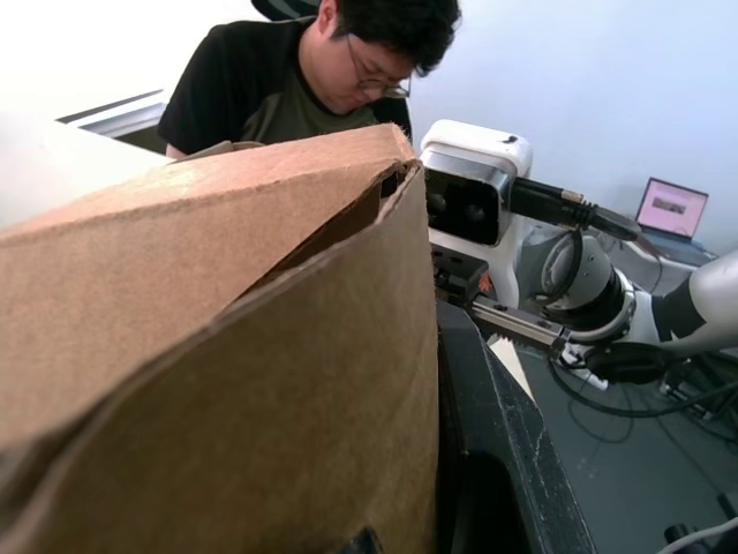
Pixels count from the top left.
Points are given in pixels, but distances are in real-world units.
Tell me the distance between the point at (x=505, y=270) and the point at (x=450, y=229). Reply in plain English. The distance separating the point at (x=505, y=270) and the point at (x=450, y=229) is roughly 0.035 m.
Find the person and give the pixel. (x=311, y=69)
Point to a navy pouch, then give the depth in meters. The camera can't see the navy pouch from here.
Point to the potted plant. The camera can't see the potted plant from here.
